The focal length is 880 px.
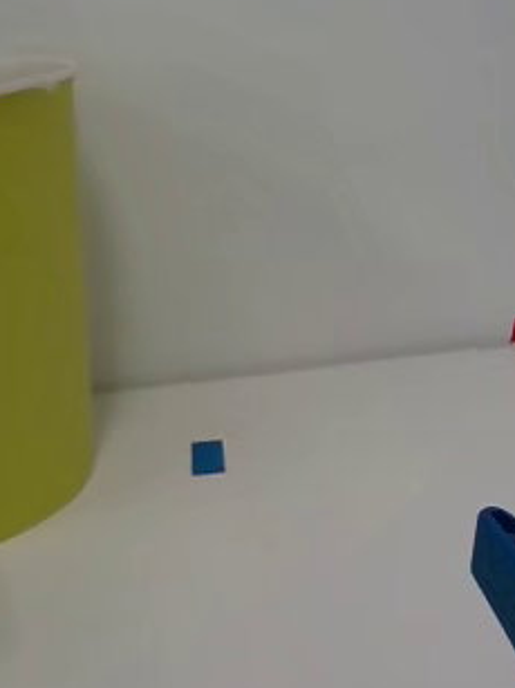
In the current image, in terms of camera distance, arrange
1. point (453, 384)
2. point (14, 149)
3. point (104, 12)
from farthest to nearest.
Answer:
1. point (453, 384)
2. point (104, 12)
3. point (14, 149)

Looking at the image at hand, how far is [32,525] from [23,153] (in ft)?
0.652

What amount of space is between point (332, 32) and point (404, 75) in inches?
2.13

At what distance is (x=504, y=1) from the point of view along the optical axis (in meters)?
0.550

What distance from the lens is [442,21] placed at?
1.801 ft

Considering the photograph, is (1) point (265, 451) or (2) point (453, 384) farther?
(2) point (453, 384)

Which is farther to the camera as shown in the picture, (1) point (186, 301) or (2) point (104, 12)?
(1) point (186, 301)

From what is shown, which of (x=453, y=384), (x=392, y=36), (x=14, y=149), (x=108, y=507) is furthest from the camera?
(x=453, y=384)

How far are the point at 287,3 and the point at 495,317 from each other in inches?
10.27

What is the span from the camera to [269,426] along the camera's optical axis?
549 millimetres

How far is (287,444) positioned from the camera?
1.732ft

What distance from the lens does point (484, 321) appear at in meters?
0.636

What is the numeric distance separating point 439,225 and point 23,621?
37.0 cm

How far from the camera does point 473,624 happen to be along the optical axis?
0.384 m

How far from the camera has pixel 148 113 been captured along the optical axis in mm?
543

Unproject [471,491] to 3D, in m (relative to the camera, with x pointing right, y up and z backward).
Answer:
(0.109, -0.075, -0.475)

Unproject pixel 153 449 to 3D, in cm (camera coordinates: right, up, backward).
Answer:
(-6.4, -6.3, -53.4)

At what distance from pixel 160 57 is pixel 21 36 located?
8.6 centimetres

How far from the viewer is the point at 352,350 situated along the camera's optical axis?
0.630 m

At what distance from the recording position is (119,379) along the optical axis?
612mm

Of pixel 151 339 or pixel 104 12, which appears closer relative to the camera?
pixel 104 12

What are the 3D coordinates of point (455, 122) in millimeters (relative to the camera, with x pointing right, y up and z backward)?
(126, 144, -576)

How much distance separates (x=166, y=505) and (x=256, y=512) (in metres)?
0.049
